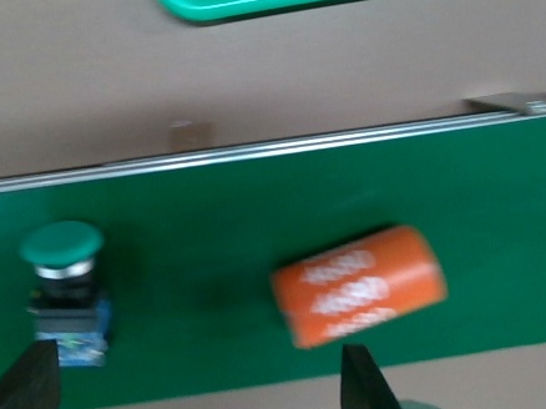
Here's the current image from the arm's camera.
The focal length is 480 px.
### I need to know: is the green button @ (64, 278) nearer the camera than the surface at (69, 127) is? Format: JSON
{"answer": true}

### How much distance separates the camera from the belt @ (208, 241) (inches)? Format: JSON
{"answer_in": 10.8}

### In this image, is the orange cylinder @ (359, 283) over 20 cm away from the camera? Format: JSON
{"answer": true}

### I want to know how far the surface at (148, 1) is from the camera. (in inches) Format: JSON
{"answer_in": 11.5}

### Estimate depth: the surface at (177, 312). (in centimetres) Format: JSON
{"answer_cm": 28.7}

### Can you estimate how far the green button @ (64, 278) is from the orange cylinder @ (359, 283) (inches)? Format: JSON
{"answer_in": 6.3}

